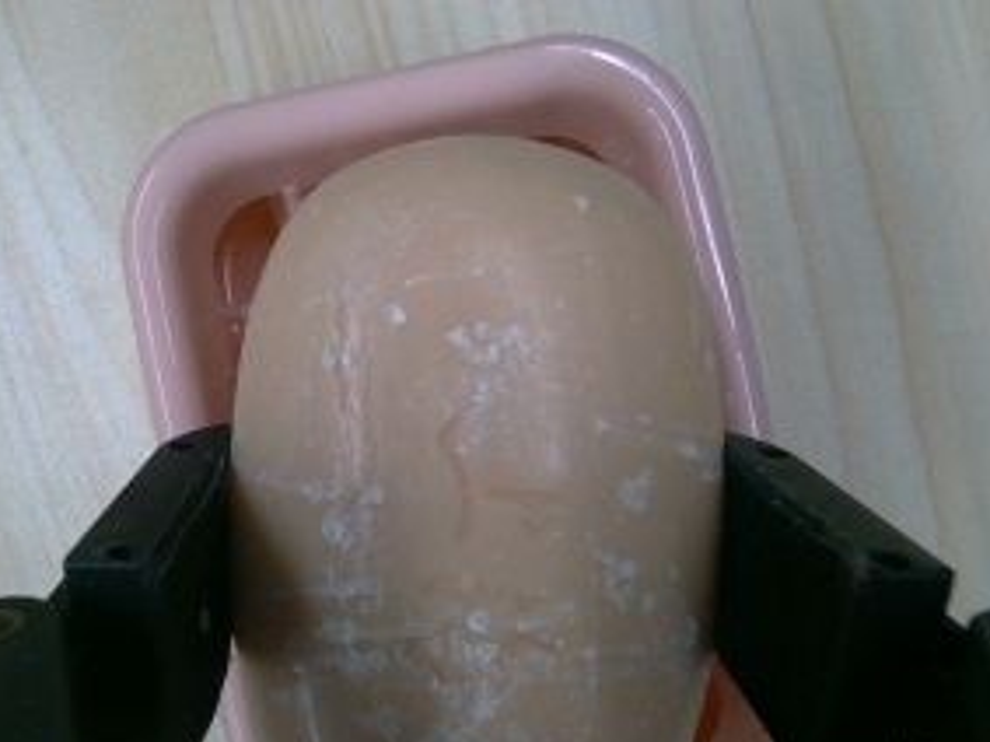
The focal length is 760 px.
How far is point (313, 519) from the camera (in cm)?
7.5
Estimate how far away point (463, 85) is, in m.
0.103
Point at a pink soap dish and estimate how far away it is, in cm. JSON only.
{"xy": [568, 92], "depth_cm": 10.4}
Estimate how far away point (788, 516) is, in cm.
7.3
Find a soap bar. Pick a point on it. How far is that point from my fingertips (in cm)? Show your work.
Where the fingertips would meet: pixel (450, 478), depth ≈ 11.2 cm
Soap bar: pixel (477, 421), depth ≈ 7.2 cm
Ahead = object depth − fingertip depth = 7.2 − 11.2 = -4.0 cm
Right of the fingertips ≈ -0.1 cm
Down from the fingertips ≈ -0.8 cm
Straight-line distance = √(ahead² + right² + down²) = √((-4.0)² + (-0.1)² + (-0.8)²) = 4.1 cm
